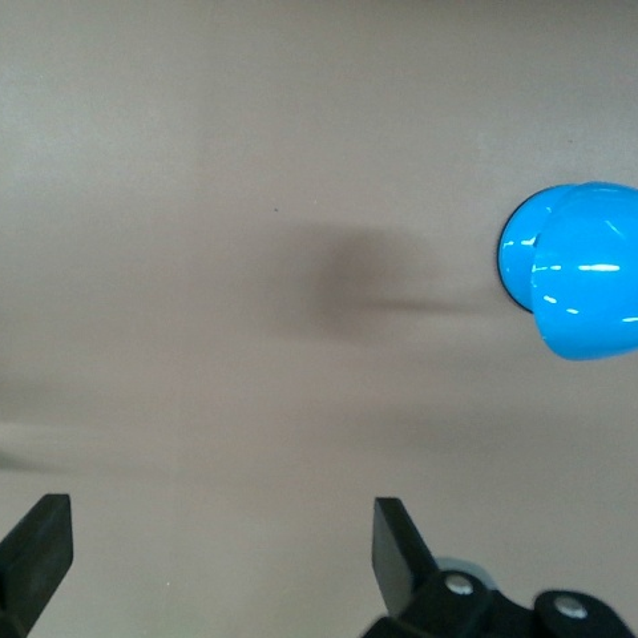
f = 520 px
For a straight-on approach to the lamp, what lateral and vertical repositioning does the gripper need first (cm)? right: 20.9 / up: 8.3
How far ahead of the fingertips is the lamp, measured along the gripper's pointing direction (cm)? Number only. 15.0
